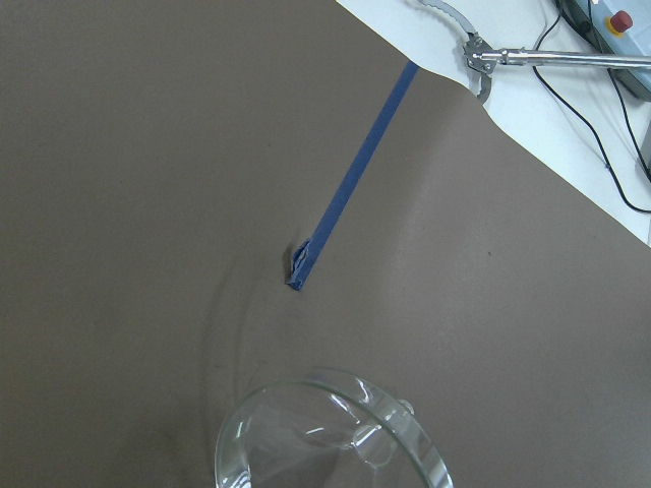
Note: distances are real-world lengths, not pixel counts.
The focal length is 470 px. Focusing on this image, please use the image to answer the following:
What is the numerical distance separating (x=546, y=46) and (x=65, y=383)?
676 mm

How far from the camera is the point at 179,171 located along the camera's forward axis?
0.269 metres

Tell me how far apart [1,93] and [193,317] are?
152 mm

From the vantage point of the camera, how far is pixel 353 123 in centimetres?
33.1

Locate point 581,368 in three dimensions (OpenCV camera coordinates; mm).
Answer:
(190, 91, 351)

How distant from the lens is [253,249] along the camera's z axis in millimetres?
273

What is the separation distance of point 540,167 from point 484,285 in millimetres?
133

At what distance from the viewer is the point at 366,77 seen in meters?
0.349

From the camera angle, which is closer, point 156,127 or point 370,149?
point 156,127

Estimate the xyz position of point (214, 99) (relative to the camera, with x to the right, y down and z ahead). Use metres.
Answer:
(-0.069, -0.091, 0.292)

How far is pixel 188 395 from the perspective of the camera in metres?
0.235

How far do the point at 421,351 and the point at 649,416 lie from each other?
0.701 feet

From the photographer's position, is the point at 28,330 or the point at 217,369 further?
the point at 217,369

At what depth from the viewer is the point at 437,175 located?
349mm

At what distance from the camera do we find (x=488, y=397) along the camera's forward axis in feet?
1.014

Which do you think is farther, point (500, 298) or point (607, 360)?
point (607, 360)

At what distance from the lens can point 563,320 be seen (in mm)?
358

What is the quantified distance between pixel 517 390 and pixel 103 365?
10.12 inches

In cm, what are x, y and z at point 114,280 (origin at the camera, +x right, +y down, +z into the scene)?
(-10.6, 1.7, 23.7)

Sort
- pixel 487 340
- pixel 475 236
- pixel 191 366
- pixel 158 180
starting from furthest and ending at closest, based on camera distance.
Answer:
pixel 475 236, pixel 487 340, pixel 158 180, pixel 191 366

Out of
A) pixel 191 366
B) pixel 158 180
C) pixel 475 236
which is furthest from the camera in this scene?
pixel 475 236

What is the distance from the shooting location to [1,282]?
8.54 inches

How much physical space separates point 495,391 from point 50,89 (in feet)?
1.056
